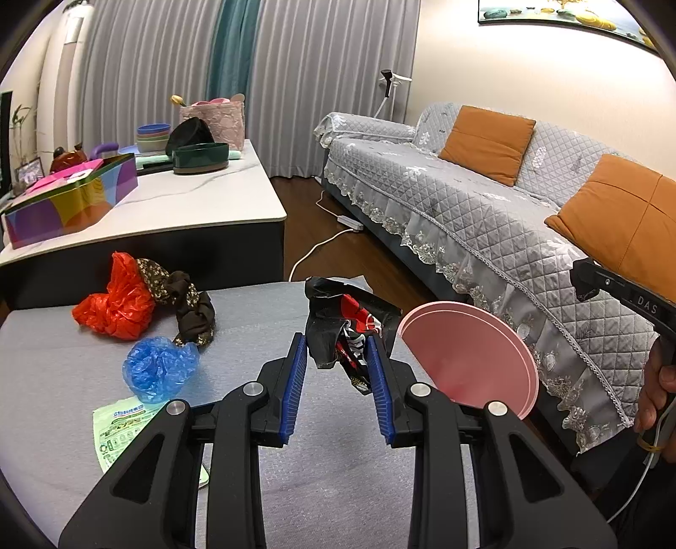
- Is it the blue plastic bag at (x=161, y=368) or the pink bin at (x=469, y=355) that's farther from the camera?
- the pink bin
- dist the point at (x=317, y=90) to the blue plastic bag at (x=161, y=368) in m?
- ~2.236 metres
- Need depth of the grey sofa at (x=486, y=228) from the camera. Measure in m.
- ~0.595 metres
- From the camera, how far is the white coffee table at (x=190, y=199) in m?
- ~0.348 metres
